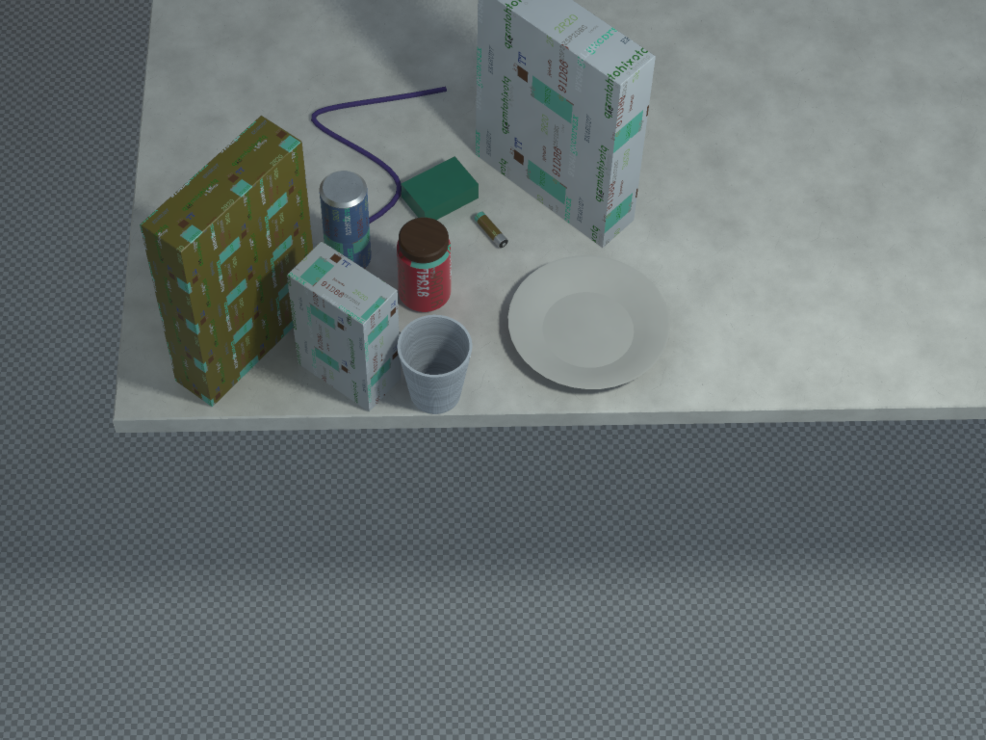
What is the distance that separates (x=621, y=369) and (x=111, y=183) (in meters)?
1.49

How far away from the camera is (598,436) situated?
3048mm

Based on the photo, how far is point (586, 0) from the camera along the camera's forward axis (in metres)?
2.43

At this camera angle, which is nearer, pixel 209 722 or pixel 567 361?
pixel 567 361

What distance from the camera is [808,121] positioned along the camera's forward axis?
2330 millimetres

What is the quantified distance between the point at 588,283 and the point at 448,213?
0.20m

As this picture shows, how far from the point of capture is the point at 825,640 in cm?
286.1

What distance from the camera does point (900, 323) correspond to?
216.8 cm

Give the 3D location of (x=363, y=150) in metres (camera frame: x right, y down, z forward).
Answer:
(-0.157, -0.265, 2.284)

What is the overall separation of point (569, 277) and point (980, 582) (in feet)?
3.56

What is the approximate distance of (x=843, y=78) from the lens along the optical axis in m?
2.37

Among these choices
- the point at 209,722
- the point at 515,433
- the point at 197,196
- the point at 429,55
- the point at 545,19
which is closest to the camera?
the point at 197,196

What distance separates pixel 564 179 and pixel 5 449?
49.20 inches

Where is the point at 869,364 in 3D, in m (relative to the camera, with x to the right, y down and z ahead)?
(0.426, -0.006, 2.136)

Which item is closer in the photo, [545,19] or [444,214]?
[545,19]

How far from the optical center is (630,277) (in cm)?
217.5

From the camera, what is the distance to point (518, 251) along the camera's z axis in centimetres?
221.4
